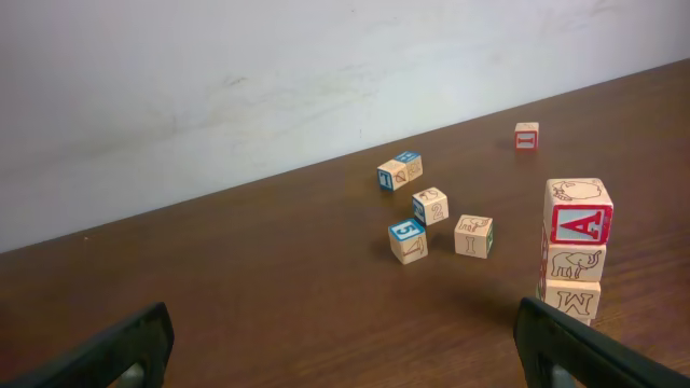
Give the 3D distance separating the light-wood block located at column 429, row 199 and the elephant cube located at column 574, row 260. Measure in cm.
19
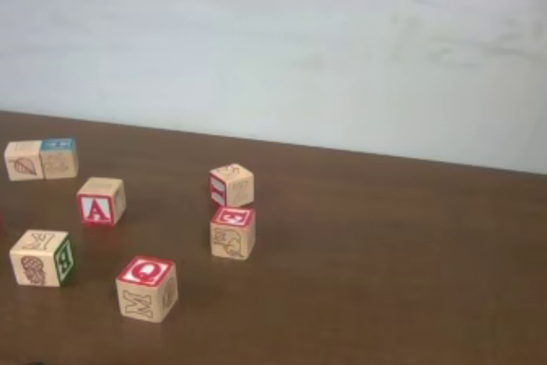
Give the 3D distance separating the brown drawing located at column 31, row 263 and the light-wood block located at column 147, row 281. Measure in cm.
9
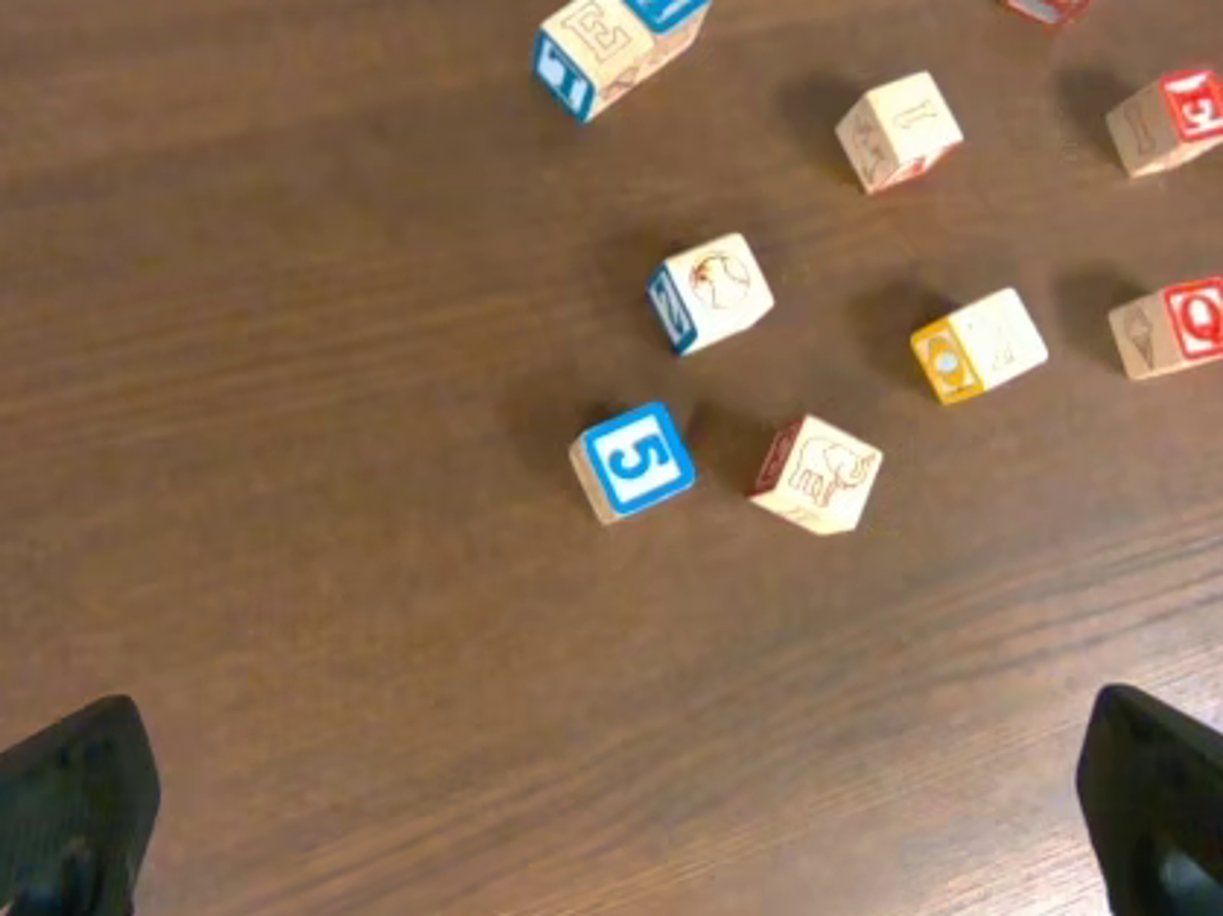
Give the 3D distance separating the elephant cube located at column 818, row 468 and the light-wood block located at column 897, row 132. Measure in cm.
13
